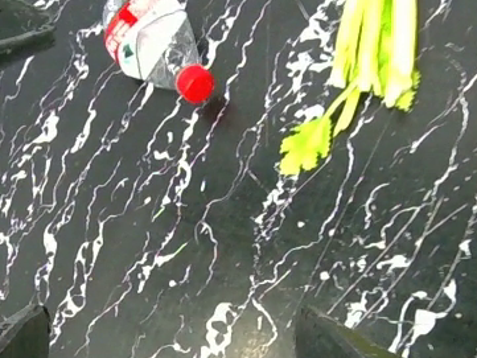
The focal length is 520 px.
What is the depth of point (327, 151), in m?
0.437
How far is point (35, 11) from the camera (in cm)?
35.0
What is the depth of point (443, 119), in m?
0.403
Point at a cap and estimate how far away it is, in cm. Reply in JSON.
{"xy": [196, 82], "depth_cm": 46.4}
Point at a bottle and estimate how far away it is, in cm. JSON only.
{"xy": [149, 37], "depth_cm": 50.6}
